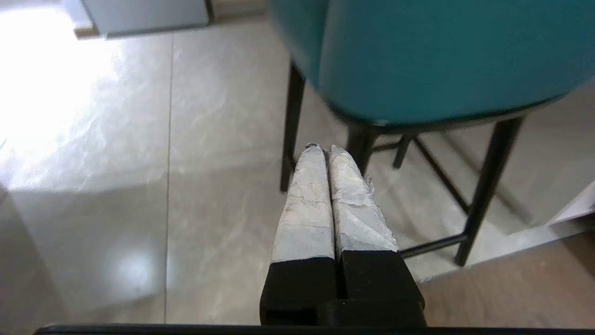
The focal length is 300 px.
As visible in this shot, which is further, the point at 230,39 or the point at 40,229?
the point at 230,39

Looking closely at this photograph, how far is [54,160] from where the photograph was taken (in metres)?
1.038

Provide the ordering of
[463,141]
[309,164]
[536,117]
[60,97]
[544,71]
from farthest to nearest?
[60,97]
[463,141]
[536,117]
[544,71]
[309,164]

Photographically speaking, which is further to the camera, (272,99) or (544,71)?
(272,99)

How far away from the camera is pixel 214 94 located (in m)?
1.310

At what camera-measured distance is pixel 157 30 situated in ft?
5.526

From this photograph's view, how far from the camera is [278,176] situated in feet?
3.306

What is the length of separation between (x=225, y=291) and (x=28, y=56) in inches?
64.17

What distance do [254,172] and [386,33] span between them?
78.6 cm

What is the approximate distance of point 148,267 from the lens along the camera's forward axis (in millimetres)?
791

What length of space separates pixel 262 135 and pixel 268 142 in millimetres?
44

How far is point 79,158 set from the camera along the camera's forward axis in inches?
41.21

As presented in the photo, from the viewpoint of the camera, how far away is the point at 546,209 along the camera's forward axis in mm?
737

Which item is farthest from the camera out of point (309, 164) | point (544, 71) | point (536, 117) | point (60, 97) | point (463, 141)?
point (60, 97)

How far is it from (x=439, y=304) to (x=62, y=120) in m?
1.449

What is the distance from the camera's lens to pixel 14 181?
0.976 metres

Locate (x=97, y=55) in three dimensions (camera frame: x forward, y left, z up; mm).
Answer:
(1511, 1010, 586)

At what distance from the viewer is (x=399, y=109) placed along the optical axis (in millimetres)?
339

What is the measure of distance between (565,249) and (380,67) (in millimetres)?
899

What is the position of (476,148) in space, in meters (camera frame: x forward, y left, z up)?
(0.922, -0.544, 0.072)

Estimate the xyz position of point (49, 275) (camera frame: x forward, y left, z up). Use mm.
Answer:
(772, 640, -266)

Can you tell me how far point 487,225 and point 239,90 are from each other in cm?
106.0

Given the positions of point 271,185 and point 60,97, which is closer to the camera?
point 271,185
